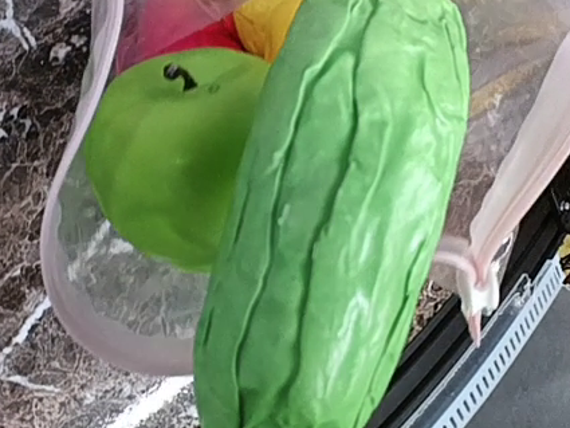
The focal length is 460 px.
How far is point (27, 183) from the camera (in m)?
0.251
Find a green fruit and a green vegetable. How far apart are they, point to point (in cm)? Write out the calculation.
Green fruit: at (169, 128), depth ~ 12.9 cm
Green vegetable: at (346, 177), depth ~ 7.0 cm
Difference across the image ~ 4.4 cm
Depth difference = 12.9 - 7.0 = 5.9 cm
Total distance = sqrt(difference across the image**2 + depth difference**2) = sqrt(4.4**2 + 5.9**2) = 7.4 cm
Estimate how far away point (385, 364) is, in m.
0.076
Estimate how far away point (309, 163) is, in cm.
7.2
